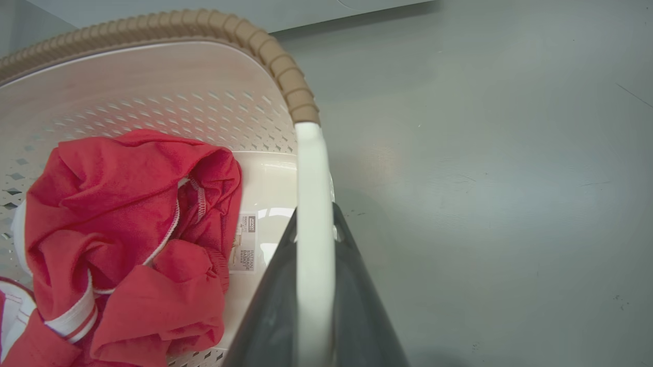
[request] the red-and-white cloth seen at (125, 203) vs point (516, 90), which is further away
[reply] point (516, 90)
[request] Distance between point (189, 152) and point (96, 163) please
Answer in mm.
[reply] I get 60 mm.
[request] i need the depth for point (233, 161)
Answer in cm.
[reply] Estimated at 22.9 cm.
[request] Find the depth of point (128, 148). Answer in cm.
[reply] I'd say 18.5 cm.
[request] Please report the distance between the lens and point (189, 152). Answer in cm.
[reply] Depth: 20.3 cm.
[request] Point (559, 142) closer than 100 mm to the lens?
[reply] nope
